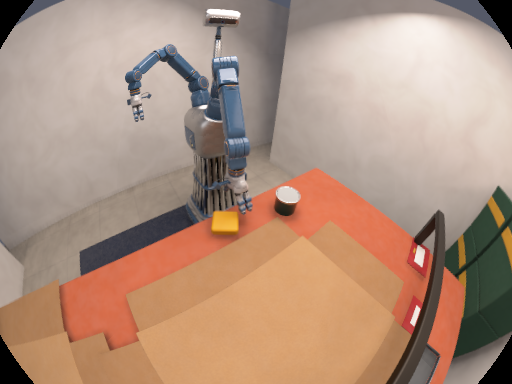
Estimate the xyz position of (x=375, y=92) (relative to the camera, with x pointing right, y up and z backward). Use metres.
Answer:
(1.011, 0.842, -1.087)

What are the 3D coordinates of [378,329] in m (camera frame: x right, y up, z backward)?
(0.394, -0.443, -0.346)

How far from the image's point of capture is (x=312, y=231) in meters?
0.67

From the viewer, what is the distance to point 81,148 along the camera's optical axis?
118.1cm

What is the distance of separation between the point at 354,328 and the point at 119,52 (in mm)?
2447

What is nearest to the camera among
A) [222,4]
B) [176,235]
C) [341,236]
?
[176,235]

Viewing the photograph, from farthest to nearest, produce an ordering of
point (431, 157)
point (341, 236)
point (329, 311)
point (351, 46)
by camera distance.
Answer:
point (351, 46) > point (431, 157) > point (341, 236) > point (329, 311)

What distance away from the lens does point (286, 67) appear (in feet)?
5.47

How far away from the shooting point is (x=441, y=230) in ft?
1.34

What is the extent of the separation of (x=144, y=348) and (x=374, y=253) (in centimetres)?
87.1

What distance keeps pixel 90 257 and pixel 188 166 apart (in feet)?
5.56

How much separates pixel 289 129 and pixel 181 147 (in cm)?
137.8

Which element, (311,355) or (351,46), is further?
(351,46)

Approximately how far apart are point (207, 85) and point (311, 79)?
3.662ft

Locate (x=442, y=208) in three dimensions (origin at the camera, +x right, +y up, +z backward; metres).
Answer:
(1.586, -0.140, -0.893)

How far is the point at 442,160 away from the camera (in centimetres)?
81.2

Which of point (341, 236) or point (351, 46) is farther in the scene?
point (351, 46)

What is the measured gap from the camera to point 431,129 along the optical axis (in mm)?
817

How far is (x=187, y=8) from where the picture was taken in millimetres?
1023

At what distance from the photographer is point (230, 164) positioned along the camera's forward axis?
563 mm

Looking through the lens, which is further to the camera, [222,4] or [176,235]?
[222,4]

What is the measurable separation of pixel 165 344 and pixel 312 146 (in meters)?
2.02

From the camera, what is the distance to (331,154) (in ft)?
5.62
